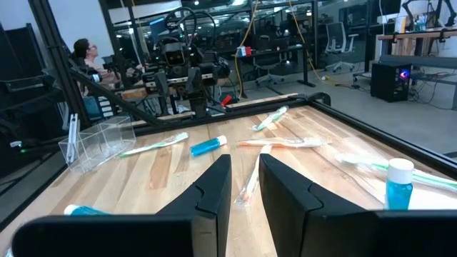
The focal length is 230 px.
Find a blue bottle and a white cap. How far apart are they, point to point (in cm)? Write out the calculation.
Blue bottle: pixel (398, 185), depth ~ 24.7 cm
White cap: pixel (400, 168), depth ~ 24.3 cm
Gap across the image ~ 1.9 cm
Depth gap = 24.7 - 24.3 = 0.4 cm
Straight-line distance = sqrt(gap across the image**2 + depth gap**2) = sqrt(1.9**2 + 0.4**2) = 1.9 cm
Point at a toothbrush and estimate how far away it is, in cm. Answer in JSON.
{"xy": [424, 178], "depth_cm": 34.9}
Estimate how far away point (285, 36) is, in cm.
425.3
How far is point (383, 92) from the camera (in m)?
3.09
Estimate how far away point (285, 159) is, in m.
0.47
